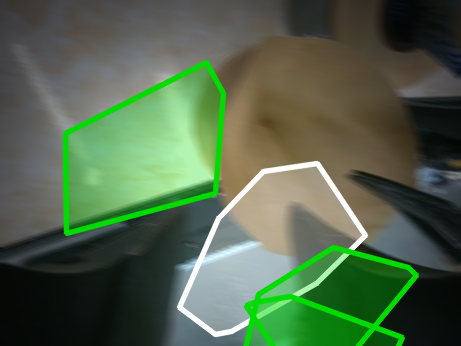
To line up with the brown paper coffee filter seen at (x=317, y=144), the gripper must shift right.
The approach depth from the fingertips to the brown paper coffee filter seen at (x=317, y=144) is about 4.7 cm.
